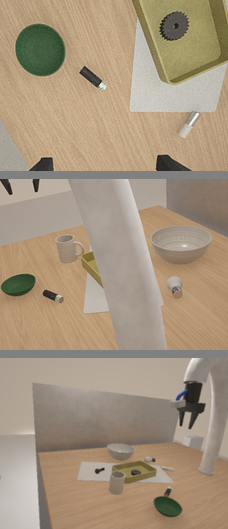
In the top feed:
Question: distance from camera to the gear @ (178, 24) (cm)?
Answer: I'd estimate 38.5 cm.

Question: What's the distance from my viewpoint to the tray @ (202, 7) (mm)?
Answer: Depth: 404 mm.

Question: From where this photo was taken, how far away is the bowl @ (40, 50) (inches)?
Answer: Somewhere near 14.1 in.

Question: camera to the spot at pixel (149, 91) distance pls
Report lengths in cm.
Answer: Roughly 42.2 cm from the viewpoint.

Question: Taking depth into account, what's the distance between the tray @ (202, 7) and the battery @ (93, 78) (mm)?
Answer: Around 271 mm.

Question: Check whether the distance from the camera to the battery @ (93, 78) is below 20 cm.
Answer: No

